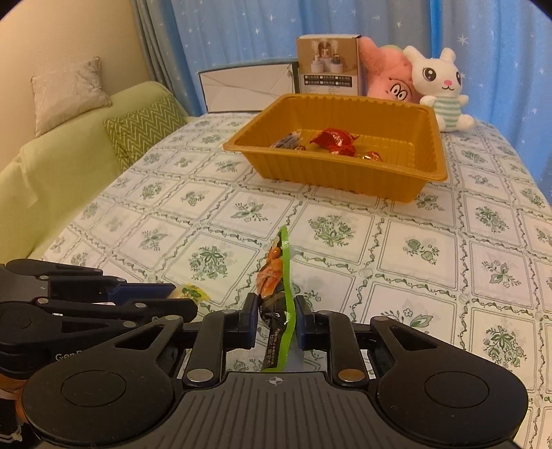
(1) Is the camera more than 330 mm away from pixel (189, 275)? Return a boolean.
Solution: false
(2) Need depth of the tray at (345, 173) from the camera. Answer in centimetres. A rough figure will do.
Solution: 28 cm
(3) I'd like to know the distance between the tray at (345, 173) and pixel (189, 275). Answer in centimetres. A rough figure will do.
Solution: 21 cm
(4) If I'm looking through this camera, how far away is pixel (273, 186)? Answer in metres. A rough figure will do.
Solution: 0.35 m
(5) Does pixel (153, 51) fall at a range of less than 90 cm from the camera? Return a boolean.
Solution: false
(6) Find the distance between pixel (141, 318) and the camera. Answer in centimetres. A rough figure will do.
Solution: 13 cm
